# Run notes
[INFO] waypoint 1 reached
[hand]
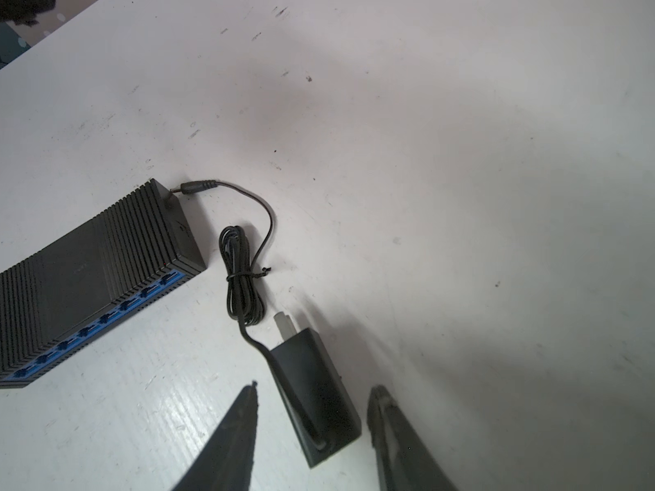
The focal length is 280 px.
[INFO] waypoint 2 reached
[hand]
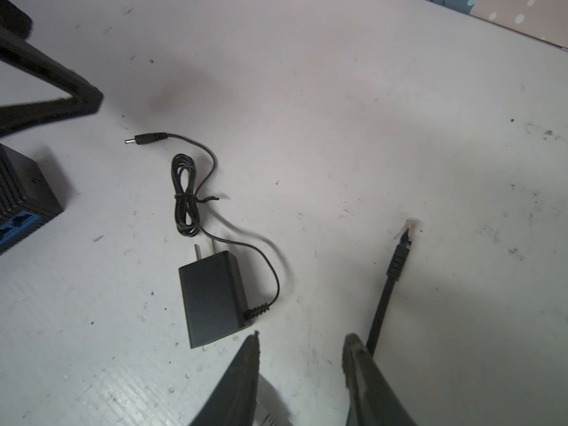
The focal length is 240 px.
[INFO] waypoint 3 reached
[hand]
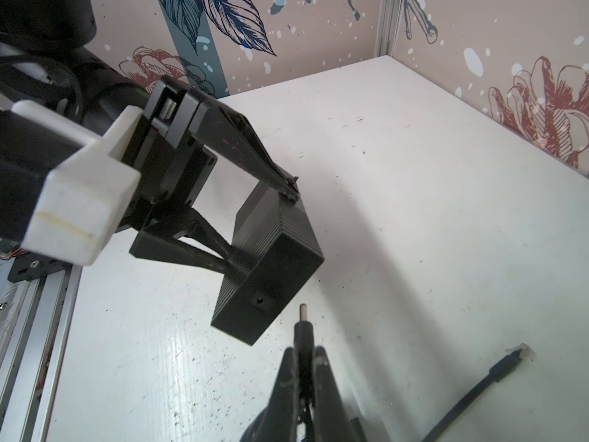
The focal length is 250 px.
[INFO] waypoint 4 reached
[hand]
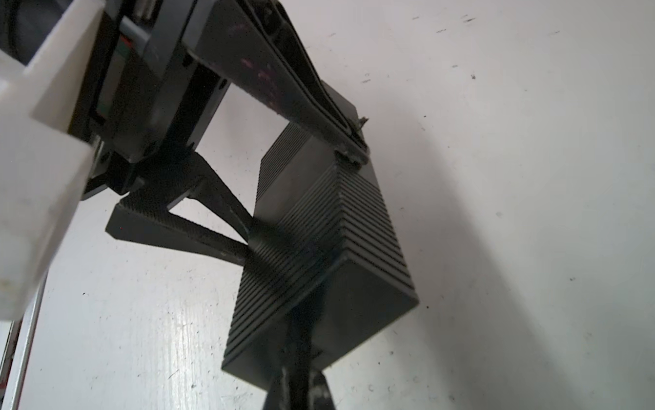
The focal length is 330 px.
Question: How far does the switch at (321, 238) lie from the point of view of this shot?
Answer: Around 10.4 centimetres

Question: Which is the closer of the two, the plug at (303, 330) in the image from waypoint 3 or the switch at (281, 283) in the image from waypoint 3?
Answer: The plug

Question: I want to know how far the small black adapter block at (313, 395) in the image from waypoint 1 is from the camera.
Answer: Around 12.6 centimetres

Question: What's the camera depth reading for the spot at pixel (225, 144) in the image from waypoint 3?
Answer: Around 15.1 centimetres

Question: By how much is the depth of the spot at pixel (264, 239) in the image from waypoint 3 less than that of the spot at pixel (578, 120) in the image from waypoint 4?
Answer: 17.9 centimetres

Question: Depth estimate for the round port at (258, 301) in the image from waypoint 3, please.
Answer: Around 13.5 centimetres

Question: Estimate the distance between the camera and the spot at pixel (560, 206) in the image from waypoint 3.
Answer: Around 31.9 centimetres

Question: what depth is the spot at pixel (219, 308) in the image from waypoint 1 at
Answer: Around 17.7 centimetres

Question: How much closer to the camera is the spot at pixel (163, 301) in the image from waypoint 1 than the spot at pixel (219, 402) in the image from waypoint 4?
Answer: 3.3 centimetres

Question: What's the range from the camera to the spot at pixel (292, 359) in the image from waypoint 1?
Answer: Around 13.3 centimetres

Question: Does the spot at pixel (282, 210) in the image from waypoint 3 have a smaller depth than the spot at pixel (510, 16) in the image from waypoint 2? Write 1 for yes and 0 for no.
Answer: 1

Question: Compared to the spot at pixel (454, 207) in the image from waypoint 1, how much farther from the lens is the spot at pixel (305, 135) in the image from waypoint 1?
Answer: Around 3.4 centimetres

